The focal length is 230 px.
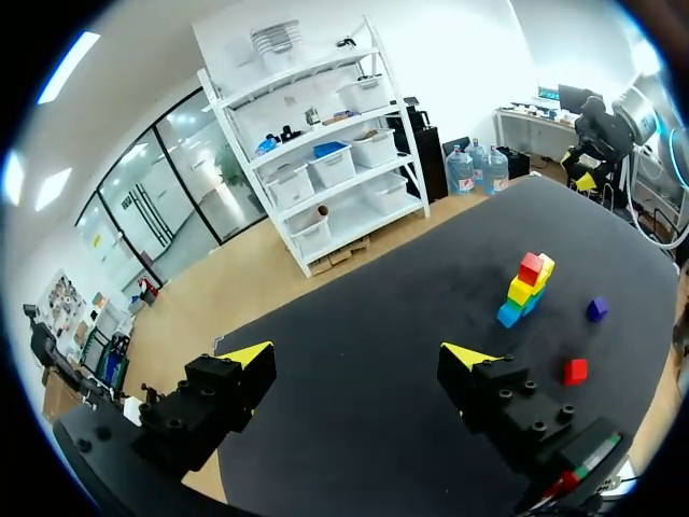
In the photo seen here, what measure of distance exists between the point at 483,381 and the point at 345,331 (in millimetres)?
358

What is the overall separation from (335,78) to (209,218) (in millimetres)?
2310

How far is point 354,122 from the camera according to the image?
1.246 meters

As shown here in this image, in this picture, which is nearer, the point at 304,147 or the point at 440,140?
the point at 304,147

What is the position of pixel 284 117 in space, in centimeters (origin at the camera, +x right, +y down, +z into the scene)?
(-53.7, -111.0, 141.3)

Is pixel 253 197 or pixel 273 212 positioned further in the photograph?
pixel 253 197

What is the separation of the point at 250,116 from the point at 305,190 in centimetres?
79.0

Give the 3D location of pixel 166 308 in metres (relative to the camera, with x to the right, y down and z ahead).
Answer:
(-2.359, 0.564, 2.063)

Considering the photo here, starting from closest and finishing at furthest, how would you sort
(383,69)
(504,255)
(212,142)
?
(504,255)
(383,69)
(212,142)

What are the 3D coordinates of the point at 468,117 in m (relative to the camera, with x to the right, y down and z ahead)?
(1.173, -1.502, 1.770)

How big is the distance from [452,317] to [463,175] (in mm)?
1773

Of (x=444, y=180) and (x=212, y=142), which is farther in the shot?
(x=212, y=142)

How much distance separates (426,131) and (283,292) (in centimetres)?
168.8

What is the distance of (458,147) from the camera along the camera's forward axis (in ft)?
5.654

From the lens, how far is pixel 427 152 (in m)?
1.628

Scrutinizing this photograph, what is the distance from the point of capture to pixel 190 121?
176.9 centimetres

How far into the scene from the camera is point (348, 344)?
382 mm

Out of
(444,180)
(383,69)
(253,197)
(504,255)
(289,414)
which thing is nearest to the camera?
(289,414)

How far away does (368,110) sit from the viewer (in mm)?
1201

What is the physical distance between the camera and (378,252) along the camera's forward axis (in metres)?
1.639

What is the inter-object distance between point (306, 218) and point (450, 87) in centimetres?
187.5

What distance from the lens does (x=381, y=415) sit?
0.271 metres

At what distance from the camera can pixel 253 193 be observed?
2.623 m
